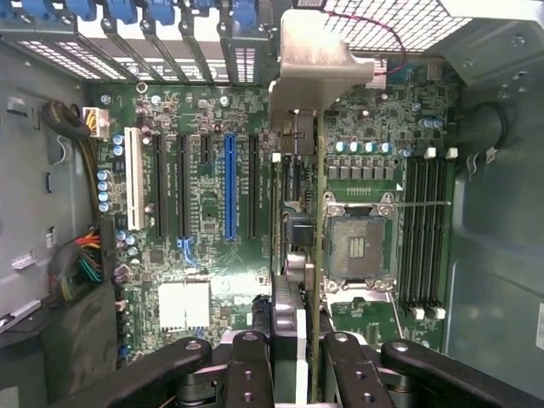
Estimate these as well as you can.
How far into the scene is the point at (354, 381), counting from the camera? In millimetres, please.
81
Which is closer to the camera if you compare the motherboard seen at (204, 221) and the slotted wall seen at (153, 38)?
slotted wall
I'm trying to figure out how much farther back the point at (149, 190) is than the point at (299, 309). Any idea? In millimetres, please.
169
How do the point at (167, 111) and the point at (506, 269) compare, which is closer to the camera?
point at (506, 269)
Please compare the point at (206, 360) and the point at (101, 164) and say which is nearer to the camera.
point at (206, 360)
